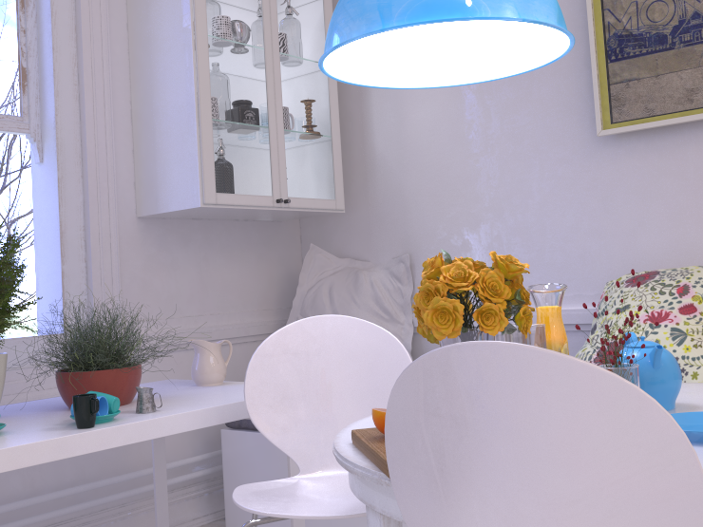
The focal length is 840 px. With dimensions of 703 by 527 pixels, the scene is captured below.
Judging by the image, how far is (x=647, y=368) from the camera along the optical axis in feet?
5.51

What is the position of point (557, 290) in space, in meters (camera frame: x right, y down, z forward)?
(0.43, 0.06, 1.76)

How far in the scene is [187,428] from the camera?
2.18 m

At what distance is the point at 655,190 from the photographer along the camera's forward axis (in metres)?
2.96

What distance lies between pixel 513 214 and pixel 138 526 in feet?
6.14

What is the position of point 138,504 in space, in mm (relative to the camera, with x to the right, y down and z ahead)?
(-811, 917, 3242)

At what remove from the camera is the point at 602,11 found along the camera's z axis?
300cm

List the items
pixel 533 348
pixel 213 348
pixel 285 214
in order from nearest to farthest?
pixel 533 348 < pixel 213 348 < pixel 285 214

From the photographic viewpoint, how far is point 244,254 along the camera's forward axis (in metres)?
3.75

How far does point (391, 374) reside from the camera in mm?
2192

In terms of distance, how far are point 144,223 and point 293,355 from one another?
1385 millimetres

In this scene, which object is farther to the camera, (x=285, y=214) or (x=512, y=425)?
(x=285, y=214)

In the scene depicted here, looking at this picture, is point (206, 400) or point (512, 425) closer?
point (512, 425)

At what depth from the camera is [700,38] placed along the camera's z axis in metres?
2.79

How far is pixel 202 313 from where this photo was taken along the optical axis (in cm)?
355

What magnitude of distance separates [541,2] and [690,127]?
1428 mm

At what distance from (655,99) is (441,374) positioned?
2174 millimetres

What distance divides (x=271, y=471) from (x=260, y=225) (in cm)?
118

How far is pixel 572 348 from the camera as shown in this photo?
318 cm

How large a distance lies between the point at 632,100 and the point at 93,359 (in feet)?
6.52

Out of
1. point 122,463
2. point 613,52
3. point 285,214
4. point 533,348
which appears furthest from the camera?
point 285,214

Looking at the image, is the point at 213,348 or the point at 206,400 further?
the point at 213,348

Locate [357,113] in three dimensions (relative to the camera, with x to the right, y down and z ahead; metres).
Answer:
(0.03, -0.68, 3.81)
